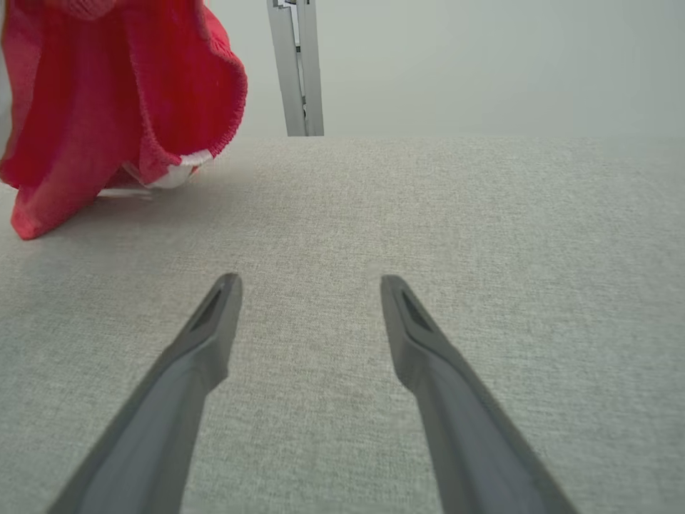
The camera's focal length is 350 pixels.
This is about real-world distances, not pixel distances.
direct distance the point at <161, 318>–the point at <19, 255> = 15.9 centimetres
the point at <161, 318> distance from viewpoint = 19.0 centimetres
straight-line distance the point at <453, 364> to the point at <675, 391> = 14.8 centimetres
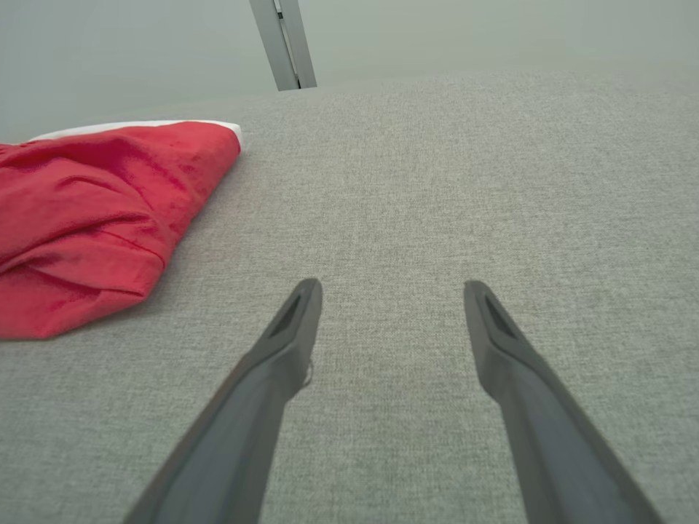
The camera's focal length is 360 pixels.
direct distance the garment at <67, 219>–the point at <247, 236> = 8.2 centimetres
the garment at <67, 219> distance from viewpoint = 17.7 centimetres
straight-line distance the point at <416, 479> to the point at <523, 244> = 11.5 centimetres
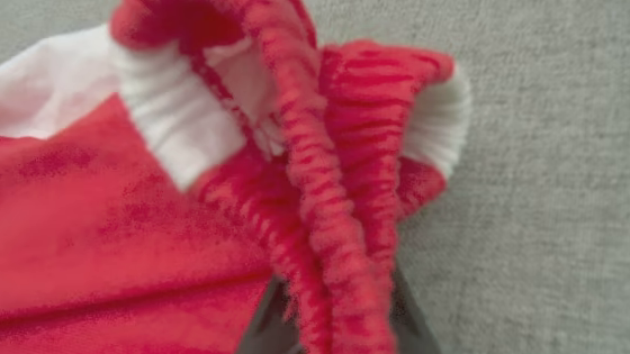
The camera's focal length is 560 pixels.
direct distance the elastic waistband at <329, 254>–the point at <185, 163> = 2.6 centimetres
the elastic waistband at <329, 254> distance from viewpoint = 7.5 centimetres
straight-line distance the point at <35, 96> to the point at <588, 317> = 15.1 centimetres
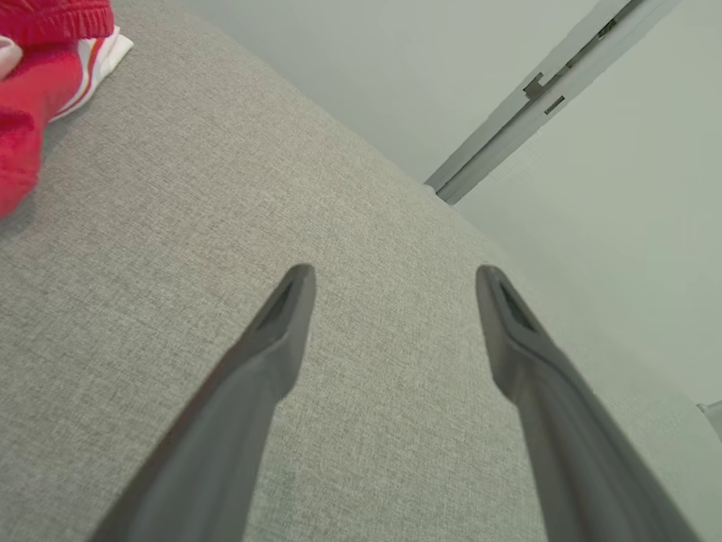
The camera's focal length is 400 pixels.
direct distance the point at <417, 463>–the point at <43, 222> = 20.6 centimetres
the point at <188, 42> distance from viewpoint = 31.0 centimetres
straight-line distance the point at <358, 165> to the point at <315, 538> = 27.3 centimetres
